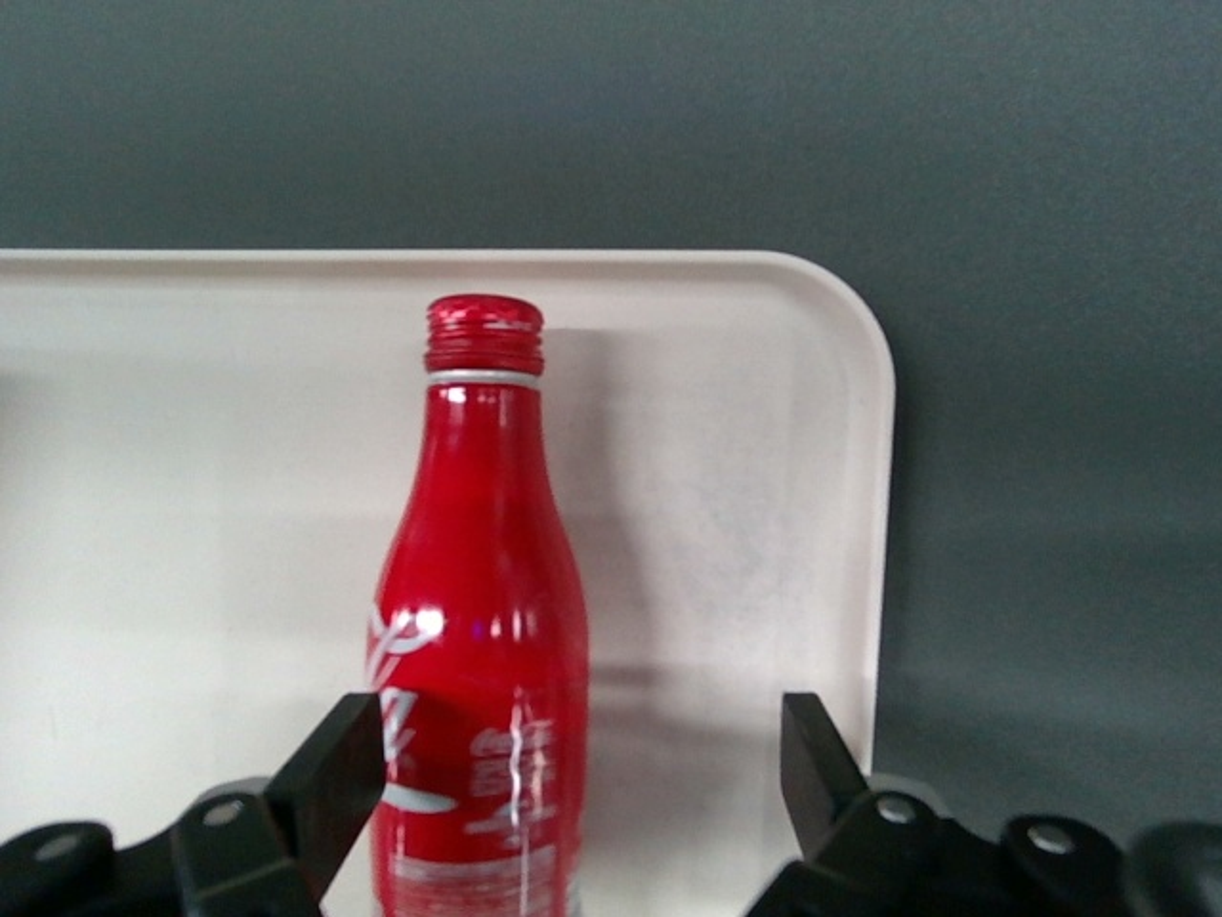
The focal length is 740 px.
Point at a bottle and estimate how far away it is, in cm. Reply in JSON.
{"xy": [478, 660], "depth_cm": 15.7}
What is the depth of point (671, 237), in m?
0.208
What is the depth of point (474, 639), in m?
0.157
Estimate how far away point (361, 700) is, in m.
0.136
